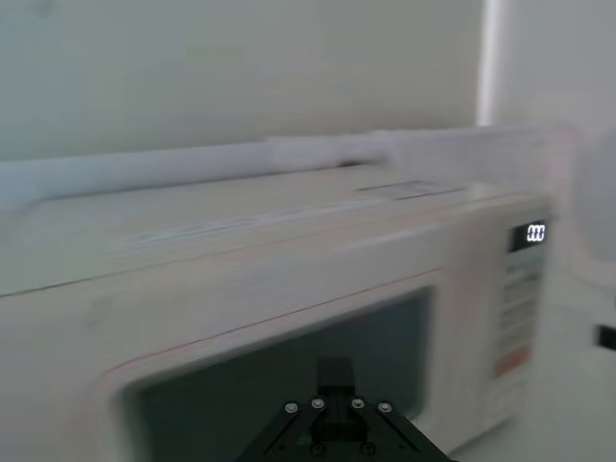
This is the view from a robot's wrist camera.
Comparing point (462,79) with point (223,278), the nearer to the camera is point (223,278).
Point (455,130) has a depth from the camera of 70.4 cm.
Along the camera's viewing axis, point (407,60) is 78.0 cm out.
